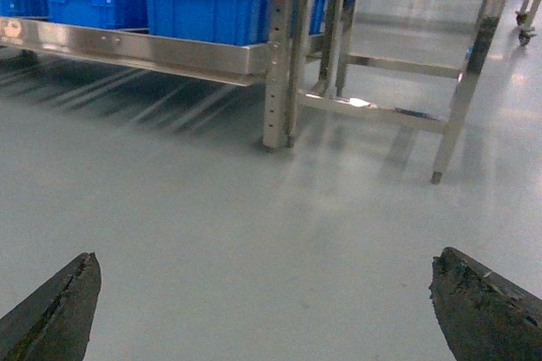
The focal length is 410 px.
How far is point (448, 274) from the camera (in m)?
0.10
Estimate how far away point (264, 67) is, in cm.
120.4
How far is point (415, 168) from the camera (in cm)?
129.2
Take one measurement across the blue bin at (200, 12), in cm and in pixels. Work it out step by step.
True size ≈ 34.5 cm
Edge pixels: (147, 9), (262, 17)
Size in the image = √((262 − 147)² + (17 − 9)²) = 115 px
